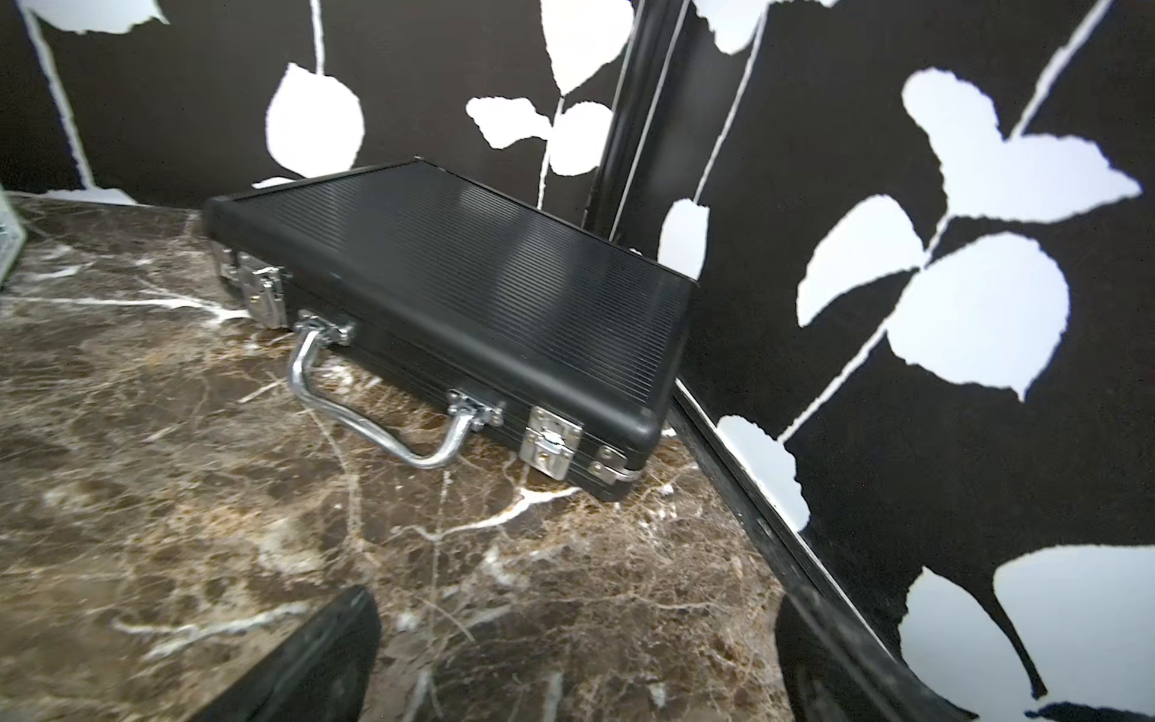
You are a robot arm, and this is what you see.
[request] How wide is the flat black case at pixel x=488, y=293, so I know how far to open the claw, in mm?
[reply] 290
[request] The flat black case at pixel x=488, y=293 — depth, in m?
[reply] 0.249
